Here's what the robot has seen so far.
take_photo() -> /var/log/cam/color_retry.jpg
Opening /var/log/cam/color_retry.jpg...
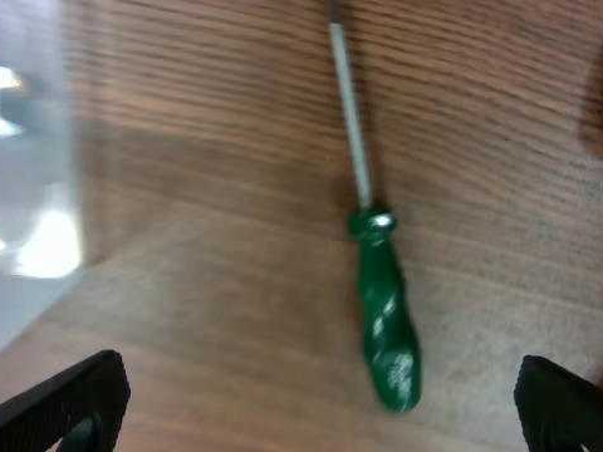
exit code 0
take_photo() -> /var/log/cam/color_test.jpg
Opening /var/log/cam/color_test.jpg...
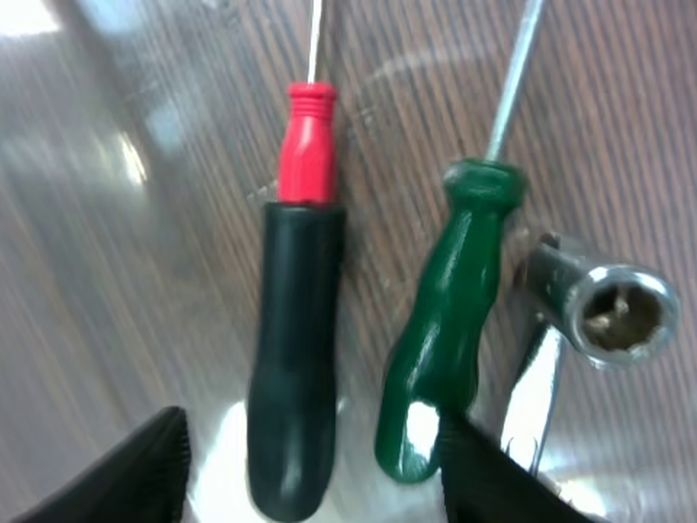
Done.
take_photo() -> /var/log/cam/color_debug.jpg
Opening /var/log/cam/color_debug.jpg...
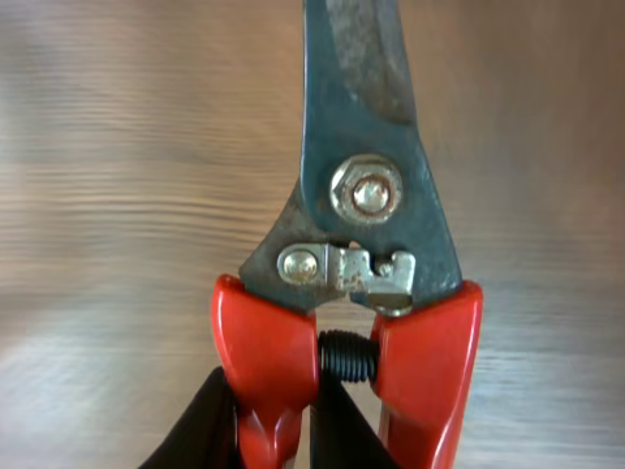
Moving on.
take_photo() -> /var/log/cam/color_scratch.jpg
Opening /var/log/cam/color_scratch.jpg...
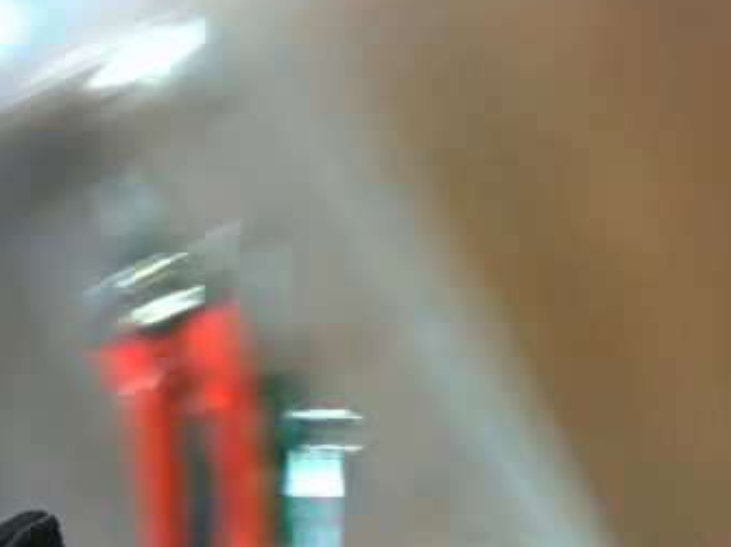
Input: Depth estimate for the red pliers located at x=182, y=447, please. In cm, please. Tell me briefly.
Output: Around 29.3 cm.
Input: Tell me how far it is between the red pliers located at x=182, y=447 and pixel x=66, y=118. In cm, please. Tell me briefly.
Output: Best guess: 14.5 cm.
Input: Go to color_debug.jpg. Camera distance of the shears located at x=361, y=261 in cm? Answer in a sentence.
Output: I'd estimate 7.8 cm.
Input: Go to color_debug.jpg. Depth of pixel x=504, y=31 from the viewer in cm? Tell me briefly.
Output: About 15.8 cm from the camera.
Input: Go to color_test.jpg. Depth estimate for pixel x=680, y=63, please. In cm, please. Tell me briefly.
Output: Roughly 9.7 cm.
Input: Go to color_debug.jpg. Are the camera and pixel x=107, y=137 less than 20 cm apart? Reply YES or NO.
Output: YES.
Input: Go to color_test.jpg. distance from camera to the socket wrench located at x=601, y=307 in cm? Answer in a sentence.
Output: It's roughly 7.6 cm from the lens.
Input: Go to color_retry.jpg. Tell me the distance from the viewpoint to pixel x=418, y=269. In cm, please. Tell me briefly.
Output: Close to 13.7 cm.
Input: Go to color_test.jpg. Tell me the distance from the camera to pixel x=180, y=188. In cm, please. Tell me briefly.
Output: 11.6 cm or so.
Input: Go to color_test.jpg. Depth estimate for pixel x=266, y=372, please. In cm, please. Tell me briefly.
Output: About 9.2 cm.
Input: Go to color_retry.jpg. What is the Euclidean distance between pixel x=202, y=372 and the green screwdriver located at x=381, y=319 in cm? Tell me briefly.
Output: roughly 7.6 cm
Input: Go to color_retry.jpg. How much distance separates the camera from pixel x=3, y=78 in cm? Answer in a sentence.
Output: Its depth is about 13.1 cm.
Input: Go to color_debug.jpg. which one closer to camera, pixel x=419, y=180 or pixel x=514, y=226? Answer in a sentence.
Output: Pixel x=419, y=180 is nearer.
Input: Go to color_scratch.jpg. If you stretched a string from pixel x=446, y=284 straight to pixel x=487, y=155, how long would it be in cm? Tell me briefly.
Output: 6.5 cm or so.
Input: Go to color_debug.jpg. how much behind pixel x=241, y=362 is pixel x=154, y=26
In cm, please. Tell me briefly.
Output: Approximately 6.7 cm.
